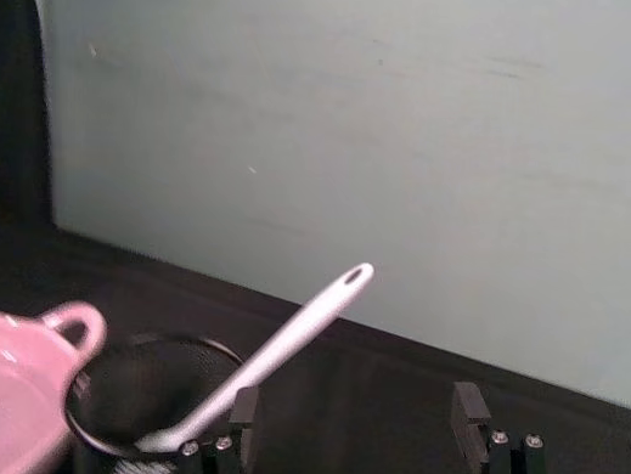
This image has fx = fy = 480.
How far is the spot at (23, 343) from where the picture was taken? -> 12.6 in
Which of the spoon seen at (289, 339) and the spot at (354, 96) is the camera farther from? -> the spot at (354, 96)
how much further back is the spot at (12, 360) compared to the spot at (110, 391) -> 2.9 in
